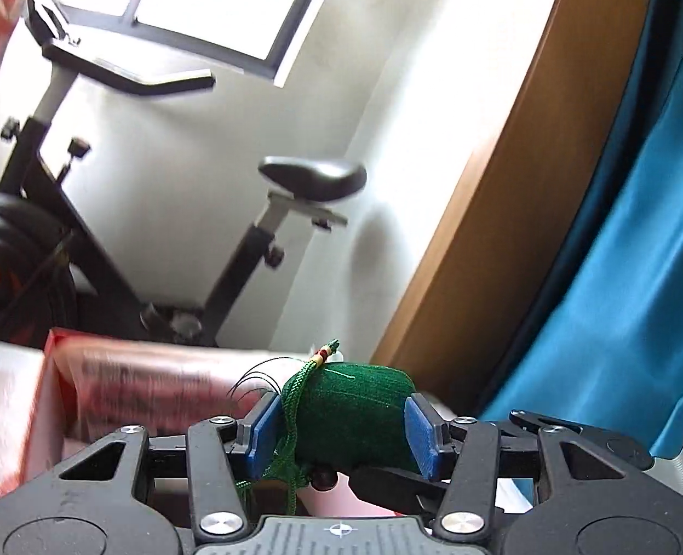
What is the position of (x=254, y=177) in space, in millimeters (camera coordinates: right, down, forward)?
(-248, -288, 1136)

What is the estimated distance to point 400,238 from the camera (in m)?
0.879

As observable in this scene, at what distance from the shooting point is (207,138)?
1.040 meters

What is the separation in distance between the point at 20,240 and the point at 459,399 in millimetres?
1067

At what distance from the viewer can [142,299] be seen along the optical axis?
871mm

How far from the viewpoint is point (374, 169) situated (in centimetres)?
103.8

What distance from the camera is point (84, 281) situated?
808mm

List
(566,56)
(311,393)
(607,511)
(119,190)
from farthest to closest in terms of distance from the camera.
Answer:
1. (119,190)
2. (566,56)
3. (311,393)
4. (607,511)

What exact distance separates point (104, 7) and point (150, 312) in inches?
37.85

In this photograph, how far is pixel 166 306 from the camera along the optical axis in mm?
862

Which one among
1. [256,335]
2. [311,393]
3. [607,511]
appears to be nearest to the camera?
[607,511]

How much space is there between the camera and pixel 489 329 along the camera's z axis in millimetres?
855

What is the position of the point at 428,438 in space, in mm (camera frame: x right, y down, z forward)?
(23, 42, 100)

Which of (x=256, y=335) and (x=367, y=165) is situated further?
(x=256, y=335)

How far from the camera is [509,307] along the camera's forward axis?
0.846m

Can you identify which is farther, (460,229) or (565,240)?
(565,240)

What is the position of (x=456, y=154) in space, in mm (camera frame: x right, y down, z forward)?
(229, -249, 772)

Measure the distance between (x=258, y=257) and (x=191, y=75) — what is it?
18.31 inches

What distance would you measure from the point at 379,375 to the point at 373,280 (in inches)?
31.03

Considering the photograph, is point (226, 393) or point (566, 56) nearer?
point (226, 393)

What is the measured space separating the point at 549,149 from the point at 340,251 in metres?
0.600

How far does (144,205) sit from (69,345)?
2.762 feet

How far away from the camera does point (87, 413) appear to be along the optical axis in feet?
1.015
